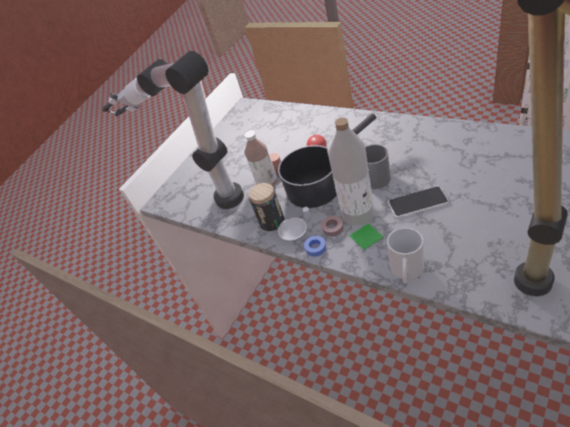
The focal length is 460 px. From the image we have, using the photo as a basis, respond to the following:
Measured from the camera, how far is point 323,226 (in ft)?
4.060

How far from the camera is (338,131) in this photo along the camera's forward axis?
3.467 ft

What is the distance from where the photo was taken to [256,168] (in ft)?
4.462

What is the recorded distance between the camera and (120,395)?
2027mm

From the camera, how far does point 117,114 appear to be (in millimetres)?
1476

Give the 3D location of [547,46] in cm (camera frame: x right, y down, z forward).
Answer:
(35.1, -22.4, 63.4)

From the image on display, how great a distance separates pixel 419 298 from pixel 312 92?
1.976 m

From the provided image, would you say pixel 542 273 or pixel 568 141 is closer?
pixel 542 273

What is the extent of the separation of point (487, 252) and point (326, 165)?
1.687 ft

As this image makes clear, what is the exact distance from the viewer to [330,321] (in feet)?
6.716

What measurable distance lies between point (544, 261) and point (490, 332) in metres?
1.049

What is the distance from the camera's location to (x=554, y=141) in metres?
0.734

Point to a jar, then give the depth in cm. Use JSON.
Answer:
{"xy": [266, 207], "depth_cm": 122.1}

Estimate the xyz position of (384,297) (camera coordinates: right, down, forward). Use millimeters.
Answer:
(443, 376, 2068)

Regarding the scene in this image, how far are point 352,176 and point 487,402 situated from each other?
43.76 inches

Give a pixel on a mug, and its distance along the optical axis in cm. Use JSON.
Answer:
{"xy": [380, 168], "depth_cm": 126.0}

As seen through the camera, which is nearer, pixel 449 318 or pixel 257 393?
pixel 257 393

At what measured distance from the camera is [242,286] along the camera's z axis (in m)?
2.158

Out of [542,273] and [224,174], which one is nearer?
[542,273]
